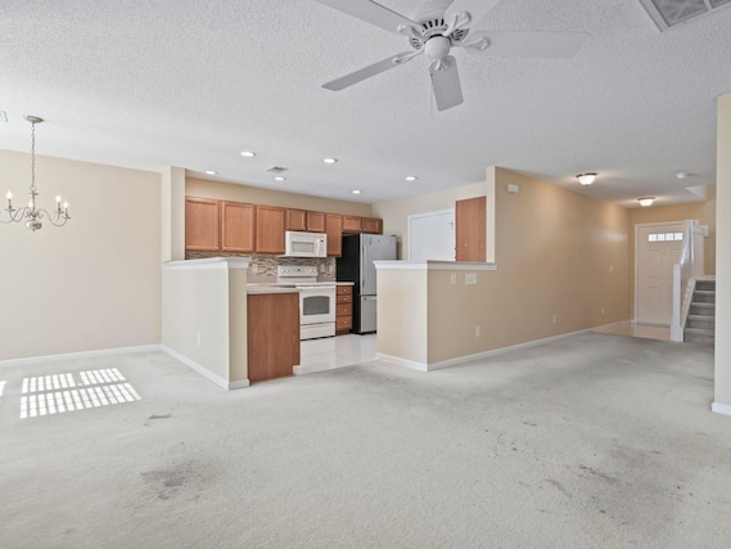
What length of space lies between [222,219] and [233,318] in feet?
8.23

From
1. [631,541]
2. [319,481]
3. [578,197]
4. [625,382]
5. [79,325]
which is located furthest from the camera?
[578,197]

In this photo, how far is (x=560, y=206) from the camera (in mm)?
6132

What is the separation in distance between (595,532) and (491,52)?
2.16 m

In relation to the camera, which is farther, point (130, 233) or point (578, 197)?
point (578, 197)

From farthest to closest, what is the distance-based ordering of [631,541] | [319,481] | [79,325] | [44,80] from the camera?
1. [79,325]
2. [44,80]
3. [319,481]
4. [631,541]

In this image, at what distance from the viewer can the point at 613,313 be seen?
304 inches

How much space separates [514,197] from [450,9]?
3.96m

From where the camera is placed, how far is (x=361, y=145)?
4.15m

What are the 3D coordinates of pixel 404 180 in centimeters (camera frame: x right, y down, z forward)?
(56, -137, 578)

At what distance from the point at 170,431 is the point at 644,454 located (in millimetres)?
2943

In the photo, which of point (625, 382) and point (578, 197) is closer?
point (625, 382)

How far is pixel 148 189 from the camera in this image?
16.9 ft

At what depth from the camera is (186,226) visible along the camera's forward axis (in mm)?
5280

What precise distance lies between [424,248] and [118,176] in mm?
4735

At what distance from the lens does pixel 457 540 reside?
1.57 metres

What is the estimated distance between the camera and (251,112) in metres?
3.26

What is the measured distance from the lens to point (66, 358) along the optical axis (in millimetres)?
4544

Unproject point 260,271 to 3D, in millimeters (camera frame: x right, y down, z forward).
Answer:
(-1708, -41, 6305)

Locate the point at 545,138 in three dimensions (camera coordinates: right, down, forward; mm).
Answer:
(1762, -1338, 3916)

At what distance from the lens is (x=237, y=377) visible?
11.7 ft

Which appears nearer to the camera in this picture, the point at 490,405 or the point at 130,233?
the point at 490,405

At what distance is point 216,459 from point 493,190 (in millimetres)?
4226
